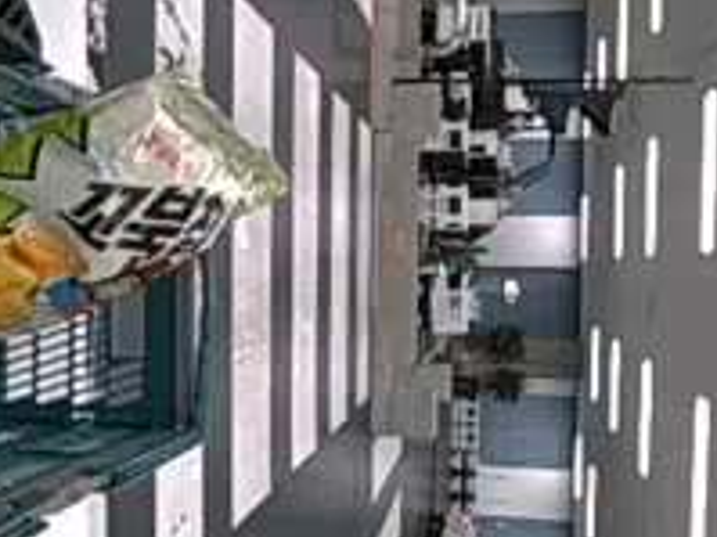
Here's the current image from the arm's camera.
The surface at x=448, y=135 and the surface at x=401, y=63 differ in depth, and the closer of them is the surface at x=401, y=63.
The surface at x=336, y=27 and the surface at x=426, y=131 differ in depth, and the closer of them is the surface at x=336, y=27.
The surface at x=243, y=336 and the surface at x=189, y=322 differ in depth, and the closer of them is the surface at x=189, y=322.
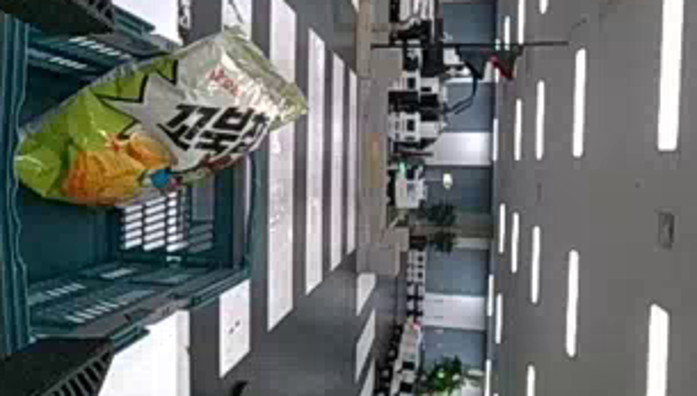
The surface at x=483, y=170 and the surface at x=275, y=271 differ in depth, and the closer of them is the surface at x=275, y=271.
The surface at x=417, y=111 and the surface at x=241, y=69 differ in depth, and the closer of them is the surface at x=241, y=69.
The surface at x=471, y=353 and the surface at x=563, y=291 differ in depth, and the closer of them is the surface at x=563, y=291.
